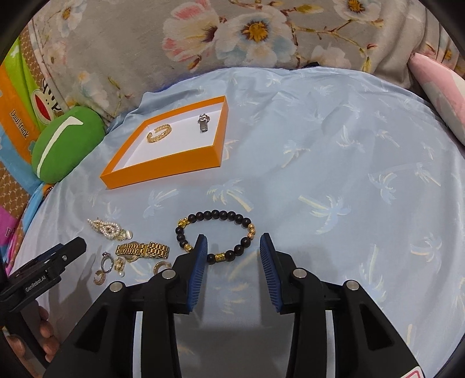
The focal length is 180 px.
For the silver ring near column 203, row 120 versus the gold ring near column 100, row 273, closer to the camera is the gold ring.
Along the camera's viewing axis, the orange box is 27.6cm out.
